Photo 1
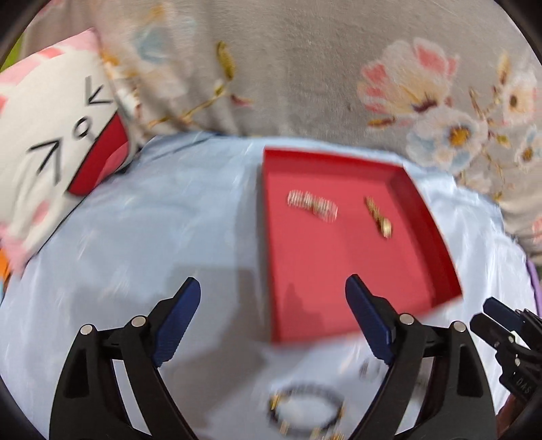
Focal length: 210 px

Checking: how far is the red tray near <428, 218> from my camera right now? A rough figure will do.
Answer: about 25 centimetres
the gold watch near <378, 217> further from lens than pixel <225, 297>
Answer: yes
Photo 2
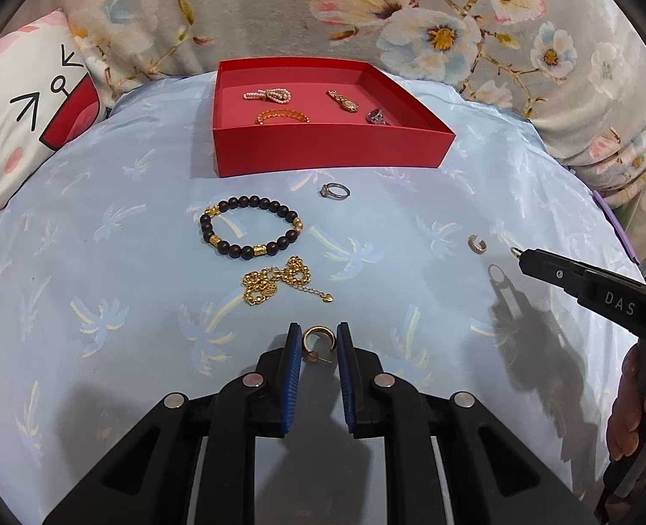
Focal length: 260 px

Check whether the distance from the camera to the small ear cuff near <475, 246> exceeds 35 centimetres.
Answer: no
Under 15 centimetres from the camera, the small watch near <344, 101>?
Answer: no
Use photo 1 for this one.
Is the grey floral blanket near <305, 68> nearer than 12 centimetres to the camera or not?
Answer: no
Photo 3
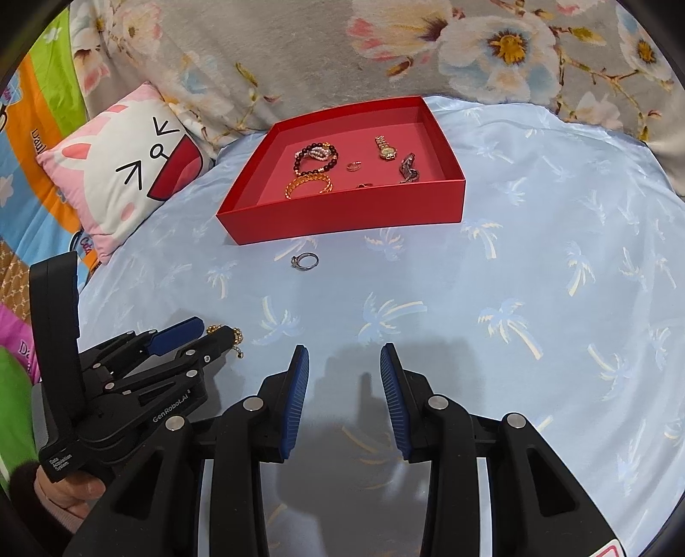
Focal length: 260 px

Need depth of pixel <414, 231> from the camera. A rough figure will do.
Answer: about 24 centimetres
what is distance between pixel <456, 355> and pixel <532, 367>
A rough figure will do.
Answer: about 6 centimetres
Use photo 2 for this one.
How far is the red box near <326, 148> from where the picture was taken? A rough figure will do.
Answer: about 21 centimetres
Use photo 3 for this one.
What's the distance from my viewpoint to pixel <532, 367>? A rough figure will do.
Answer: about 13 centimetres
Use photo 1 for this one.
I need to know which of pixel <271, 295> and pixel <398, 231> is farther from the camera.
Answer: pixel <398, 231>
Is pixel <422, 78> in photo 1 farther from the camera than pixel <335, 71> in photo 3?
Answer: no
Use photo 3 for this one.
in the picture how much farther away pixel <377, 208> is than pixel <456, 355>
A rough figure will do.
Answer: about 7 centimetres
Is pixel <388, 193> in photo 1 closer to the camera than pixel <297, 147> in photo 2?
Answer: no
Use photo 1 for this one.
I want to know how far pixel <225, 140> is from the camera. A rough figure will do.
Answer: about 36 centimetres
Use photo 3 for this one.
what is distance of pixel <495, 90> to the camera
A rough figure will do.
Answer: about 31 centimetres
